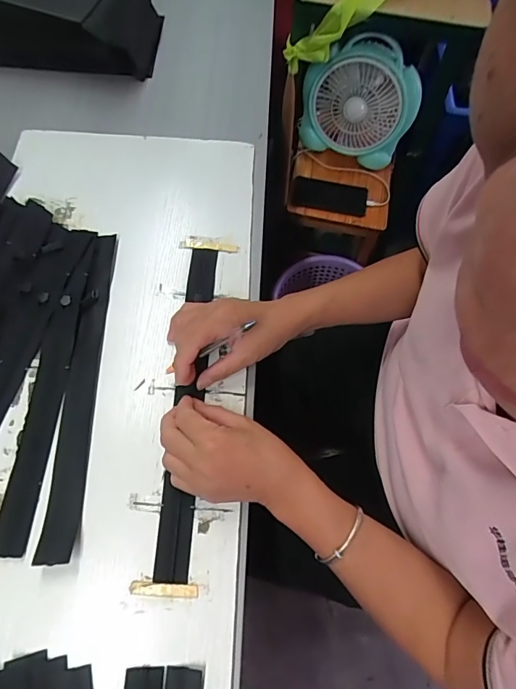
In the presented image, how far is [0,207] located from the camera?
482 mm

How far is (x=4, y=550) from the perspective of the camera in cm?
38.0

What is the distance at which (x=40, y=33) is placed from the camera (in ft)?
1.89

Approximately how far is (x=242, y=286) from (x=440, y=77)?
679 mm

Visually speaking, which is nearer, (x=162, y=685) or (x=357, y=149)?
(x=162, y=685)

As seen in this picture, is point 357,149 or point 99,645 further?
point 357,149

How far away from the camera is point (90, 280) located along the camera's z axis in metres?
0.49

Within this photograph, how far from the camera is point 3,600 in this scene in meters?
0.37

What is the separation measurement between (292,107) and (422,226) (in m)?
0.49

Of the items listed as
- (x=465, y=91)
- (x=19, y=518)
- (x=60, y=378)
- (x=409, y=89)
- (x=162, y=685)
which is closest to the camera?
(x=162, y=685)

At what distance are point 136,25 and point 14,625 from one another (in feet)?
2.56

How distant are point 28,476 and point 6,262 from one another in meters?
0.23

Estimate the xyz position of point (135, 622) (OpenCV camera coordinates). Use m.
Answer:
(-0.105, 0.238, 0.369)

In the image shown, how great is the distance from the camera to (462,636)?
1.135 ft

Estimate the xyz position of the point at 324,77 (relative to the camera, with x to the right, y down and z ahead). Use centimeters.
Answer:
(13.6, -54.6, 88.5)

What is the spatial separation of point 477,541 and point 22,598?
0.37 meters

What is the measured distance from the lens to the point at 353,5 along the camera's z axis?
71.3cm

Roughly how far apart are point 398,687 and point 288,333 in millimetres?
965

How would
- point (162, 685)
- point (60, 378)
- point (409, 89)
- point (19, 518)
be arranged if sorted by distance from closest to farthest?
point (162, 685), point (19, 518), point (60, 378), point (409, 89)

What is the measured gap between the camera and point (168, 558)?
390 mm

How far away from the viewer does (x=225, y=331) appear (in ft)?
1.36

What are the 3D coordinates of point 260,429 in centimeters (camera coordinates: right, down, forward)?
(0.2, 7.9, 40.2)

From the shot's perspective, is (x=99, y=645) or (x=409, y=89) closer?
(x=99, y=645)
